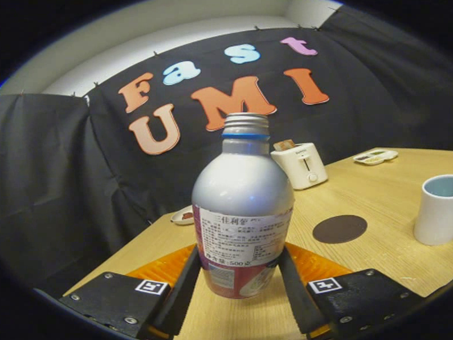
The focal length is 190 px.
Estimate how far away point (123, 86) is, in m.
0.832
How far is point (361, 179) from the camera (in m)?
0.429
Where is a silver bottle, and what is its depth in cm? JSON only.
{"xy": [243, 198], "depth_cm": 9.1}
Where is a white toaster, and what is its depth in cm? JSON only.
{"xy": [298, 161], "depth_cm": 54.6}
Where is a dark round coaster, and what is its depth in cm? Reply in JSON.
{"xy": [339, 229], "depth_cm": 27.0}
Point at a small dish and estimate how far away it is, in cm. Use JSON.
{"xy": [184, 218], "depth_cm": 62.7}
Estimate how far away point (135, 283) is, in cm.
7.0
